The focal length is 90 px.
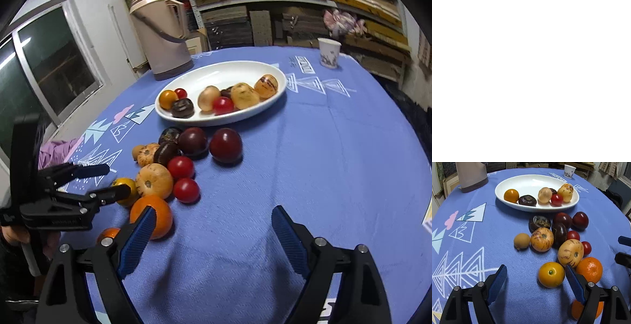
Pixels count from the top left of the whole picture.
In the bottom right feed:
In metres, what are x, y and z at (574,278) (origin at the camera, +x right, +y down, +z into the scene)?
(0.043, 0.037, 0.084)

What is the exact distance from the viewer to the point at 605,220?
22.5 centimetres

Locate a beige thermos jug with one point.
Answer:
(470,164)

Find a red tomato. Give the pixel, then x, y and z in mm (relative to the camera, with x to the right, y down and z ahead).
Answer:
(556, 199), at (63, -109, 210)

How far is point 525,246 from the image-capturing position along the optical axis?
15.3cm

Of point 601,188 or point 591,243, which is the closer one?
point 591,243

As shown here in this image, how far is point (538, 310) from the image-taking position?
4.28 inches

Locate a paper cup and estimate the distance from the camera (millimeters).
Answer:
(569, 171), 387 millimeters

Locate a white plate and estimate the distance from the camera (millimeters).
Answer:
[530, 180], 312 millimeters

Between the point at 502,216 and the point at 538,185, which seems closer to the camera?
the point at 502,216

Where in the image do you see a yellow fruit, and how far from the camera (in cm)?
(551, 274), 11.0 cm

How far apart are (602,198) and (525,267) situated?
484mm

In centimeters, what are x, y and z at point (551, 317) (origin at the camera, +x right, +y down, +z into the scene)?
(2.7, 11.0, 10.1)

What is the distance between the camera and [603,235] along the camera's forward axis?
0.190 m

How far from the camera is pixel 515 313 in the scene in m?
0.105

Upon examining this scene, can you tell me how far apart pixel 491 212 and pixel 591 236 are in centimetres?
25.9

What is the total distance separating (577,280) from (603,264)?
5.04 inches

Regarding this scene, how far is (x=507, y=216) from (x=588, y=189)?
437 mm

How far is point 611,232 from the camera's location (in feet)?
0.649

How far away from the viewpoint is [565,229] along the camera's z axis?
0.146 m

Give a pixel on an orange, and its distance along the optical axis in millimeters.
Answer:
[589, 269], 110 millimeters

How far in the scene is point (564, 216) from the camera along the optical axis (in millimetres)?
167

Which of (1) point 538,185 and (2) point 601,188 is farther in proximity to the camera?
(2) point 601,188
